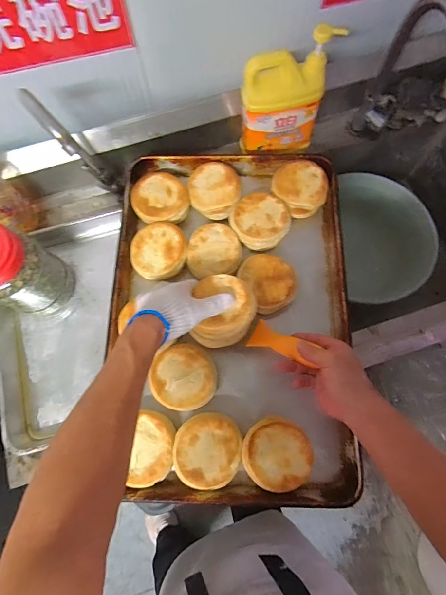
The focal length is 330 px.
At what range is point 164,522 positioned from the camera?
1.195 metres

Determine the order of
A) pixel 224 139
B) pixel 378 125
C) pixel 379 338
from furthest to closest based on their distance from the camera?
pixel 224 139
pixel 378 125
pixel 379 338

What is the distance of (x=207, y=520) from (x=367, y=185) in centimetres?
126.2

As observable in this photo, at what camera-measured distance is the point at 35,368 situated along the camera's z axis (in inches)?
24.89

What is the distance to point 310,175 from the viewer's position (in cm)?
63.3

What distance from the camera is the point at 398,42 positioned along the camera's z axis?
1.919ft

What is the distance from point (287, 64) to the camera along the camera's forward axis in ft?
1.853

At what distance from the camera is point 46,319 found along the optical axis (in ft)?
2.185

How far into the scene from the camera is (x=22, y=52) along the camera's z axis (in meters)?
0.541

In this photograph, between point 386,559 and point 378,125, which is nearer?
point 378,125

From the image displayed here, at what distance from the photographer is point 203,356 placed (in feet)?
1.813

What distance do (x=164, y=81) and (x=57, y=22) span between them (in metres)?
0.195

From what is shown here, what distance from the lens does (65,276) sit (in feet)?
2.116

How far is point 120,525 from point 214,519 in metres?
0.373

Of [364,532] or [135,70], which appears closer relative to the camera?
[135,70]

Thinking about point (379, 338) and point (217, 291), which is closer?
point (217, 291)

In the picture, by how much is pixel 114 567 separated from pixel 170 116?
1.484 metres

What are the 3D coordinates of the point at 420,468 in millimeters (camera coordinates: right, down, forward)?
(223, 193, 371)

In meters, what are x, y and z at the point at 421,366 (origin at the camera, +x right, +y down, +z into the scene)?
(0.796, 0.278, 1.316)

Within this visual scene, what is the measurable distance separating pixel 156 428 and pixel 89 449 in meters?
0.247

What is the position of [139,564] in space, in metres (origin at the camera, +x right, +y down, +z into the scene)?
(-0.317, 1.005, 1.238)

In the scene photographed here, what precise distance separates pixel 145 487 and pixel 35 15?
29.36 inches

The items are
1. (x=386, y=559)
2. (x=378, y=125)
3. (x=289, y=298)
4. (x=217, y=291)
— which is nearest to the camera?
(x=217, y=291)
